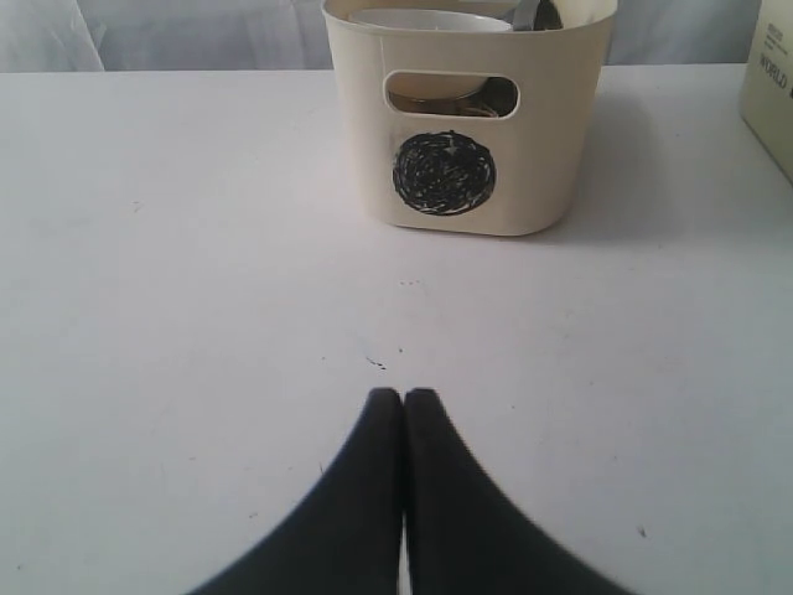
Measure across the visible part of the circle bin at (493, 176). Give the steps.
Real size ≈ 15.2 cm
Edge pixels: (343, 117), (589, 117)
Size in the image = 589 - 343 = 246 px
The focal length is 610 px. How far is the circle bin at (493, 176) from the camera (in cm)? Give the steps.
Depth = focal length × real size / size in the image = 610 × 15.2 / 246 = 37.7 cm
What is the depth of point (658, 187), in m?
0.47
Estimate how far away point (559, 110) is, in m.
0.35
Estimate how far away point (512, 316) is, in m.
0.36
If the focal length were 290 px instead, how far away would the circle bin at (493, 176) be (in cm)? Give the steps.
Depth = focal length × real size / size in the image = 290 × 15.2 / 246 = 17.9 cm
